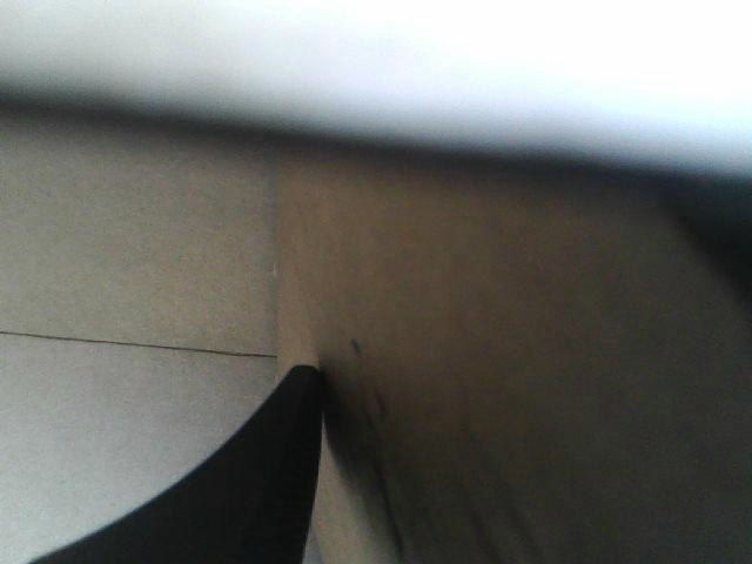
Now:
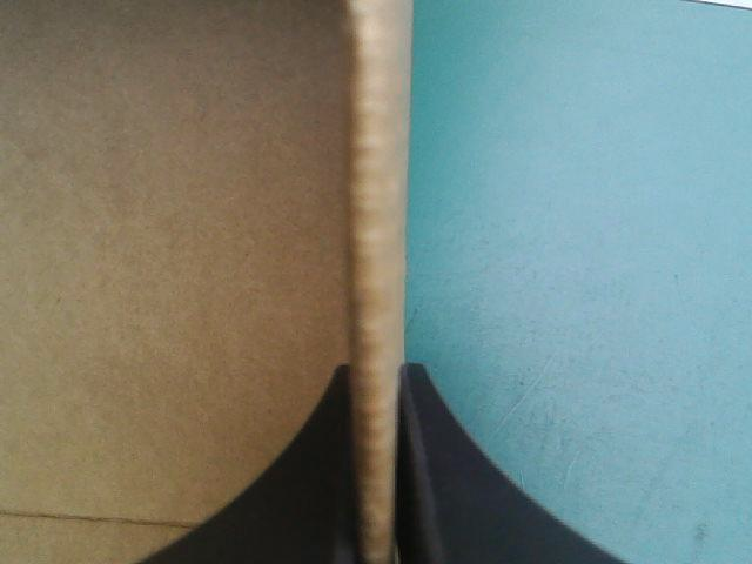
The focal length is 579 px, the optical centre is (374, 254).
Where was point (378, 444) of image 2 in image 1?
moved
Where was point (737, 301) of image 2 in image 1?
out of view
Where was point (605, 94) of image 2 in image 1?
out of view
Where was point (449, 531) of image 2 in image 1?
on the gripper
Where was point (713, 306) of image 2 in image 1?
out of view
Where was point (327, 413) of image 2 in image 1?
on the gripper
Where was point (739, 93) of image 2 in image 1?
out of view
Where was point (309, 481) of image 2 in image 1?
on the gripper
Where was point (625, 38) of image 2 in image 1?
out of view
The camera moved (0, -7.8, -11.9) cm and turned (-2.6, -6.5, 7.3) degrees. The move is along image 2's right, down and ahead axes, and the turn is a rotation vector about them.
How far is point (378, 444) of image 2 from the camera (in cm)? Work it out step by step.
Same point in image 1: it moved, so can't triangulate
Estimated depth ≈ 8.5 cm
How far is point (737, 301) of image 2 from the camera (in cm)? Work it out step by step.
Same point in image 1: out of view, so can't triangulate
Estimated depth ≈ 35.6 cm
